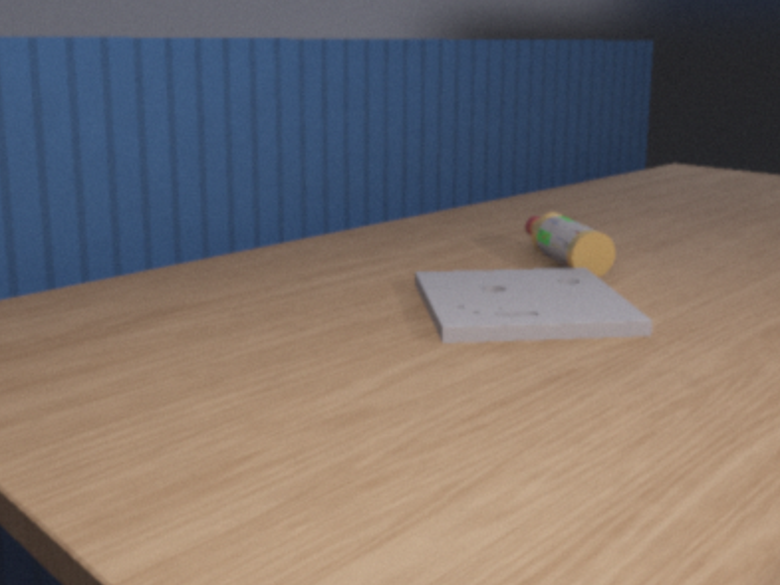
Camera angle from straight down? 73 deg
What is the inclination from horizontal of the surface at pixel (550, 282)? 1 deg
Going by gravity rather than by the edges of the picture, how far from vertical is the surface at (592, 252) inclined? 0 deg
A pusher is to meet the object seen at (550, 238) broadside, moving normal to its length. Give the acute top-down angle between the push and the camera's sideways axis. 15 deg
